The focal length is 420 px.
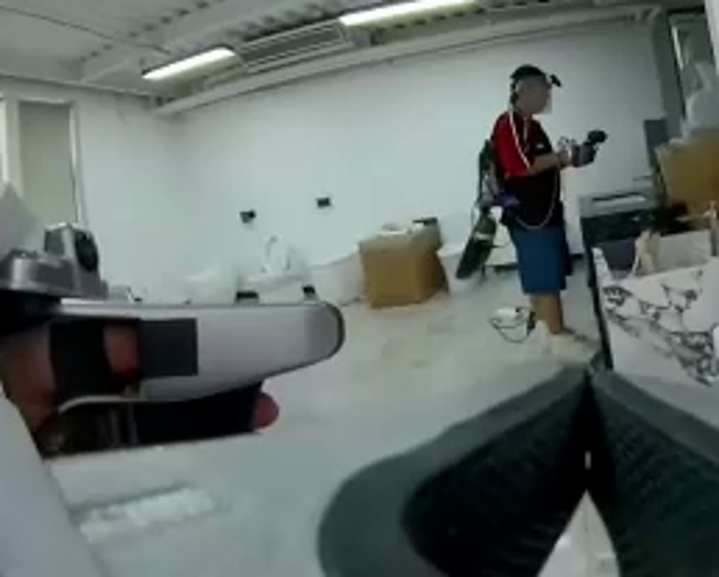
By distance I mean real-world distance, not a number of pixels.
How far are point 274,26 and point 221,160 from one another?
1927 mm

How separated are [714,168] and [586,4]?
2.820 metres

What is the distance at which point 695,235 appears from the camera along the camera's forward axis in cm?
111.0

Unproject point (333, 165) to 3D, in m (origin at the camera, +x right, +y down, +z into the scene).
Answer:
(-0.338, -1.302, 4.781)

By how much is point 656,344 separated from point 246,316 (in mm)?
1090

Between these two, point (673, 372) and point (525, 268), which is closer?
point (673, 372)

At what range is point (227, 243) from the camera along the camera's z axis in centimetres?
579.5

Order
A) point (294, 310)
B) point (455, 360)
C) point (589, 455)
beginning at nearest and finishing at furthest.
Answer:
point (589, 455)
point (294, 310)
point (455, 360)

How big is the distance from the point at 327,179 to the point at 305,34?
5.088ft

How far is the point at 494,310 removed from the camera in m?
3.543

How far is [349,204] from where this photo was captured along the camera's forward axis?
15.831ft

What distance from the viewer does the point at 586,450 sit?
0.102 metres

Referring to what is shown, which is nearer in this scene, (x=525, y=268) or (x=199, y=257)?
(x=525, y=268)

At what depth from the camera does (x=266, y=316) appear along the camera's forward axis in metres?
0.160

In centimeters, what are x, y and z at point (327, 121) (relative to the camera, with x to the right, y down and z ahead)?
(-43.9, -176.7, 466.4)

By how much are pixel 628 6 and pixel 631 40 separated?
349 mm

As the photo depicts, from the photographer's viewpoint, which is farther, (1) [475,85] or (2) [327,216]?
(2) [327,216]

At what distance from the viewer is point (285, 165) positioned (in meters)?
5.065

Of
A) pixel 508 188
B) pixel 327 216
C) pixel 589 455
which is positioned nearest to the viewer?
pixel 589 455

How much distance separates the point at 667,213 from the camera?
58.86 inches

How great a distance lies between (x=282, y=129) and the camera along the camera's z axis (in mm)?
4955

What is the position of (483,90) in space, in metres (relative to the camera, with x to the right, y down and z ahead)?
(1.099, -1.934, 3.787)

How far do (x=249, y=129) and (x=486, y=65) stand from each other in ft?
9.583
